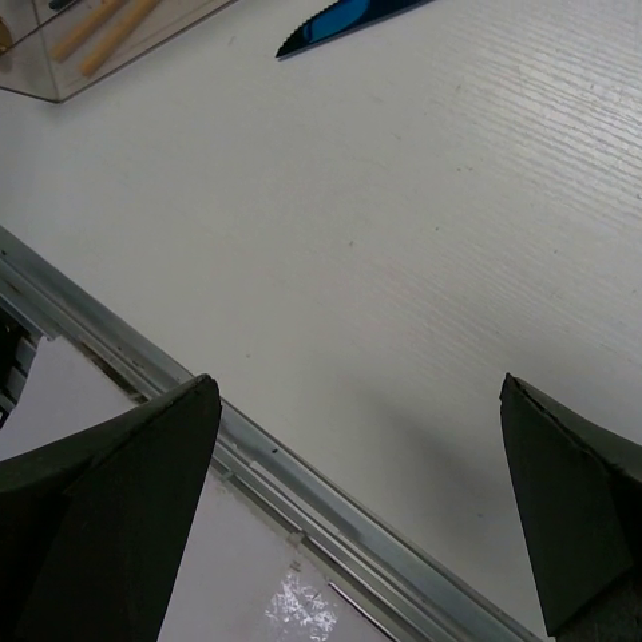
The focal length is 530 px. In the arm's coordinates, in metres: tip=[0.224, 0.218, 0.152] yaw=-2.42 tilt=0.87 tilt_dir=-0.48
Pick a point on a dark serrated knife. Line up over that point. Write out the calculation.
Dark serrated knife: at (320, 26)
Where the gripper would land: (472, 338)
Gap right in the image ≈ -0.089 m
Gap up in the image ≈ 0.170 m
Image right, in the arm's axes = (cos(yaw), sin(yaw)) = (cos(-2.42), sin(-2.42)) = (-0.751, -0.661)
Image up, in the arm's axes = (-sin(yaw), cos(yaw)) = (0.661, -0.751)
Move = gap right × image right + gap up × image up = -0.089 × (-0.751, -0.661) + 0.170 × (0.661, -0.751) = (0.179, -0.069) m
Goal = tip + move = (0.224, 0.218) + (0.179, -0.069) = (0.403, 0.149) m
Length of the move = √(0.179² + (-0.069)²) = 0.192 m
Already lined up (within 0.02 m)? 0.192 ≥ 0.02, so no
